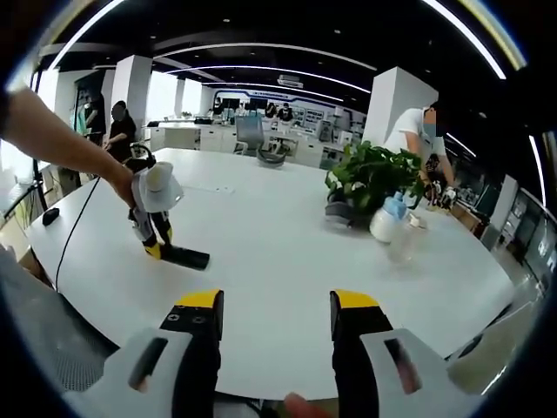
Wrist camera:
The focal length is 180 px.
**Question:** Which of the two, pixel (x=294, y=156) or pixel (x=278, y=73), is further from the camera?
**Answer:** Pixel (x=278, y=73).

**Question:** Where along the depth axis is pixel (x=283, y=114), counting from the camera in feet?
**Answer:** 16.3 ft.

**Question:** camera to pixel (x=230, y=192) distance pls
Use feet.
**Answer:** 2.1 ft.

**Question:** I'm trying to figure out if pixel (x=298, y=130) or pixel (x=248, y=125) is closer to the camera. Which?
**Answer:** Pixel (x=248, y=125).

